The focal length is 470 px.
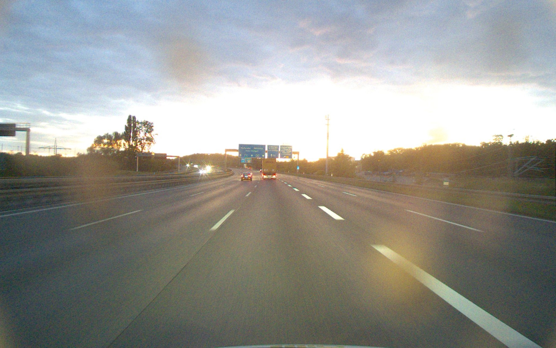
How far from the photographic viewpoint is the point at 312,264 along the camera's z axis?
25.3 feet

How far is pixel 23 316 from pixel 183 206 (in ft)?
51.9

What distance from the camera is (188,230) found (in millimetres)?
12126

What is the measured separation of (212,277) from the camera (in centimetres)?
673

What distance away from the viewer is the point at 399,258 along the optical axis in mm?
8267

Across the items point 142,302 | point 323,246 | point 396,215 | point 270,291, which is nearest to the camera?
point 142,302

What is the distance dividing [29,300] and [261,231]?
690cm

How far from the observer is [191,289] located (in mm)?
6146

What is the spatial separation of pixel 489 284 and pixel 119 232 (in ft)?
28.6

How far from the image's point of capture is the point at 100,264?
305 inches

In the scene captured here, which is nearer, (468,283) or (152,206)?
(468,283)

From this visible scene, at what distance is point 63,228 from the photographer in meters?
12.4

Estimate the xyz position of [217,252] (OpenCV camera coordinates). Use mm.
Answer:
(-1221, 1460, 8820)

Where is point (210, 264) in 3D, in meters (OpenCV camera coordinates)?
(-1.17, 1.44, 7.61)

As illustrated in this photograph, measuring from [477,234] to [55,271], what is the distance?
373 inches

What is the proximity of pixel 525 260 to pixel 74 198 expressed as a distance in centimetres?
2354

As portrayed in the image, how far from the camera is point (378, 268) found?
7610 millimetres

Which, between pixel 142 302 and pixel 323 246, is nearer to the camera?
pixel 142 302

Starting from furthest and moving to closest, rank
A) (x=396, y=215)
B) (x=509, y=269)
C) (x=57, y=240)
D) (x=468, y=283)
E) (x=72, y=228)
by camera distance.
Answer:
1. (x=396, y=215)
2. (x=72, y=228)
3. (x=57, y=240)
4. (x=509, y=269)
5. (x=468, y=283)

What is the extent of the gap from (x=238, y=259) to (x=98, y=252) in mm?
2805

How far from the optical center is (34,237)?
35.8 feet

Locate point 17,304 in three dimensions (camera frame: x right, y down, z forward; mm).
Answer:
(-3053, 1459, 5382)

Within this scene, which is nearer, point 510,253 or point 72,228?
point 510,253
